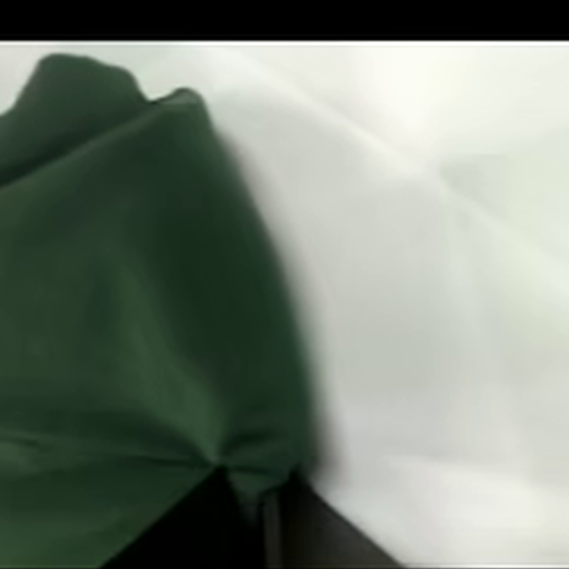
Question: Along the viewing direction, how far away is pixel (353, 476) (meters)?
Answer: Somewhere near 0.148 meters.

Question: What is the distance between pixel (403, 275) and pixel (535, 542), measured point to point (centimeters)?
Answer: Roughly 5.4 centimeters.

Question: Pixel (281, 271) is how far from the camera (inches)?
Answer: Roughly 5.7 inches from the viewpoint.

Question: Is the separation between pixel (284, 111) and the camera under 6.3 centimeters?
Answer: nope

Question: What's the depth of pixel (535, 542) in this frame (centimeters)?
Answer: The depth is 13.0 centimeters.

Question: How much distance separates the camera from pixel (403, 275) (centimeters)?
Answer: Its depth is about 12.7 centimeters.

